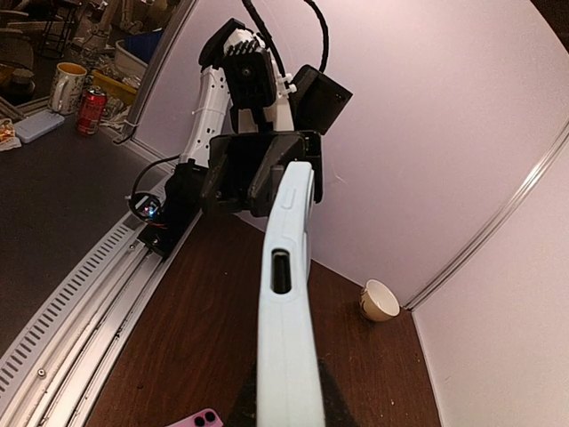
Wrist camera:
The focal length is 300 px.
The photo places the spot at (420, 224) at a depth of 81 centimetres.
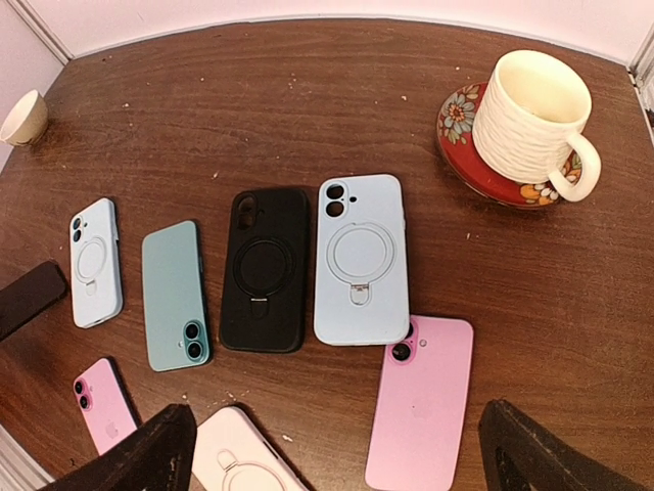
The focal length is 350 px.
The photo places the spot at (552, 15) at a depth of 35 centimetres.
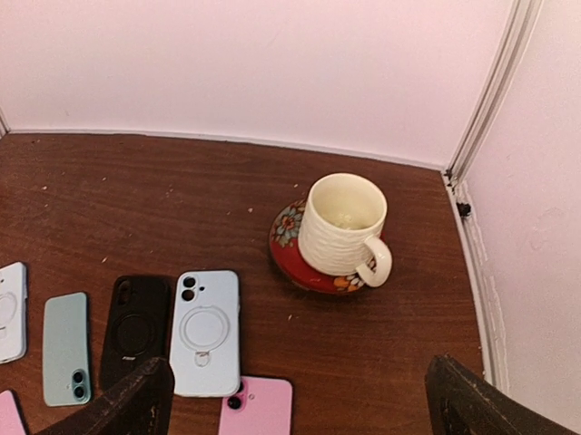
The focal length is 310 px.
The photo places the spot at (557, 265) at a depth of 28 centimetres.
